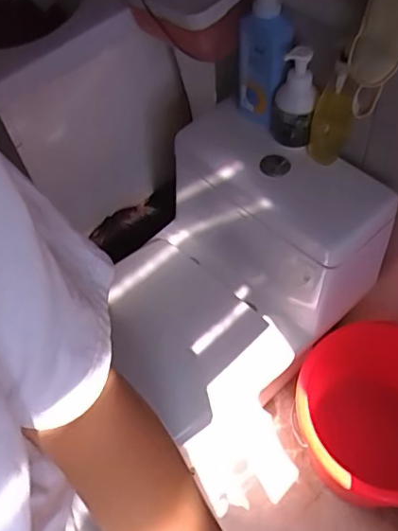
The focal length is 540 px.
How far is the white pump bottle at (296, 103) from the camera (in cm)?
98.7
